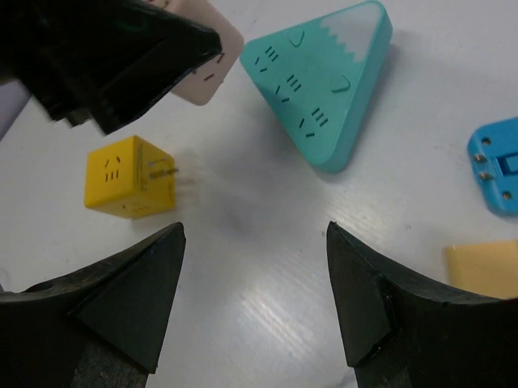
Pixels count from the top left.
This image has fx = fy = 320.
**Question:** If the gripper moved a little to the right in this view, would it get closer to the teal adapter located at (x=316, y=69)?
**Answer:** yes

**Question:** To slide the teal adapter located at (x=316, y=69) away from the yellow cube adapter located at (x=130, y=173), which way should I push it, left or right, from the camera's view?
**Answer:** right

